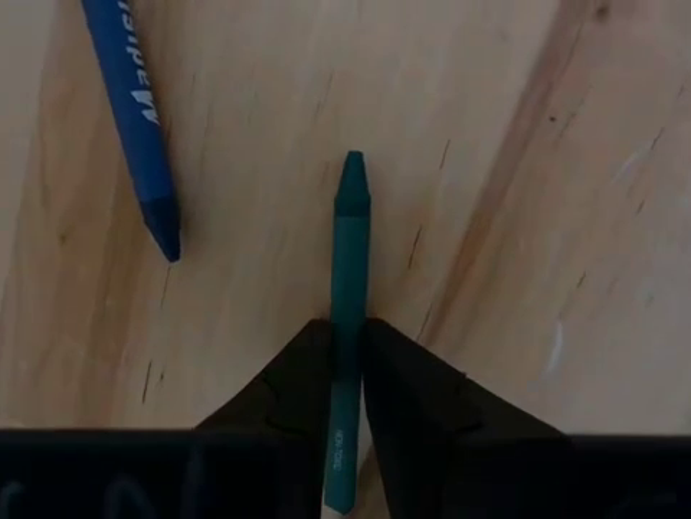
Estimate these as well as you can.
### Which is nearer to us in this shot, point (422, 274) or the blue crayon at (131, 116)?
blue crayon at (131, 116)

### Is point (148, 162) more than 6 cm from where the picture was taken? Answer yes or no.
Yes

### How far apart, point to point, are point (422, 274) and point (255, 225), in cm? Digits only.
3.7

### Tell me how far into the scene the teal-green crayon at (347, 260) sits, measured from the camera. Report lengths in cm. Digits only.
9.1

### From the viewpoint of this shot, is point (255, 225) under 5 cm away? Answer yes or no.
No

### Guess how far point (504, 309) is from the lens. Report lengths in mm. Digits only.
108

